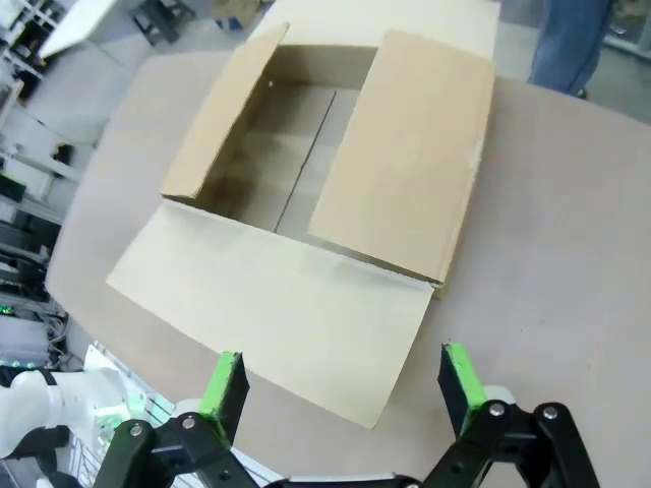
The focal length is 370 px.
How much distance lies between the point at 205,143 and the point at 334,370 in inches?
10.99

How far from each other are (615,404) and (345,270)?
342 mm

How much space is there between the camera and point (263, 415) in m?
0.43

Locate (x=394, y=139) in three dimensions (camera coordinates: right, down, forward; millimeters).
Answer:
(61, -102, 318)

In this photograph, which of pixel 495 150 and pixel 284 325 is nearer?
pixel 284 325

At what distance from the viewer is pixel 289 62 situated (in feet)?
1.59

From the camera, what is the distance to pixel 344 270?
0.33m

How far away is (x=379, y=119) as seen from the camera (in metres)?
0.32

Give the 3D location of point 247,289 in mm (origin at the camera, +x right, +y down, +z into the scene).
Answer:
(-74, 34, 343)

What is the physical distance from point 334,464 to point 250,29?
2.12m

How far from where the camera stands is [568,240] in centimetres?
35.6

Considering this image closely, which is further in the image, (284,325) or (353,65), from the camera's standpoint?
(353,65)

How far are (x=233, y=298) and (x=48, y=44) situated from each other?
1.81m

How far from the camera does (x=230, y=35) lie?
1.87 m

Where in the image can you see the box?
[306,214]

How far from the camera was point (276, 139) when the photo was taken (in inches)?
20.36

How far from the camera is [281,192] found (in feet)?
1.61

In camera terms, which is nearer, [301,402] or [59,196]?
[301,402]
